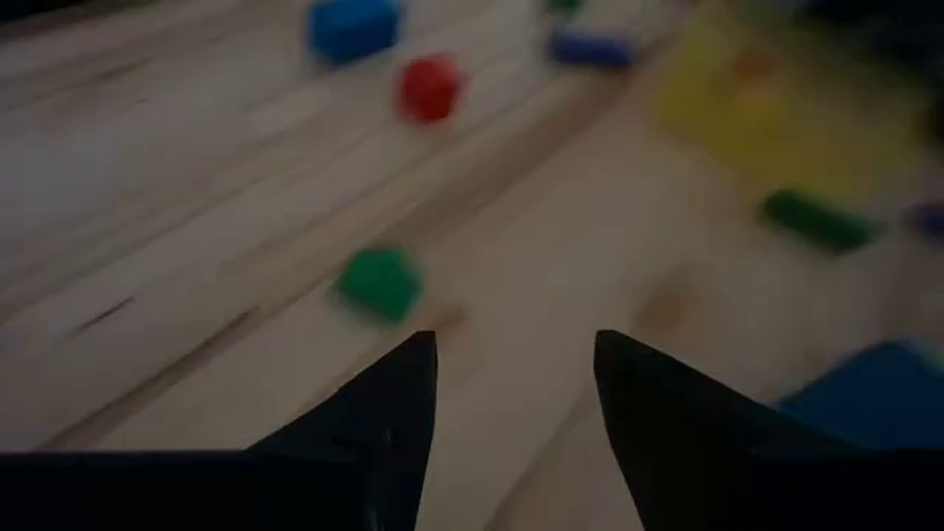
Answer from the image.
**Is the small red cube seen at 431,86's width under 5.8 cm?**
yes

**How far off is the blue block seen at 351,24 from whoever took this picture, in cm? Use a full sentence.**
The range from the camera to the blue block seen at 351,24 is 31.6 cm.

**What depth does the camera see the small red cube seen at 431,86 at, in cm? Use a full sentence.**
The small red cube seen at 431,86 is at a depth of 30.1 cm.

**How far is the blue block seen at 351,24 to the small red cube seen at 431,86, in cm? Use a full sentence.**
The real-world distance between the blue block seen at 351,24 and the small red cube seen at 431,86 is approximately 7.4 cm.

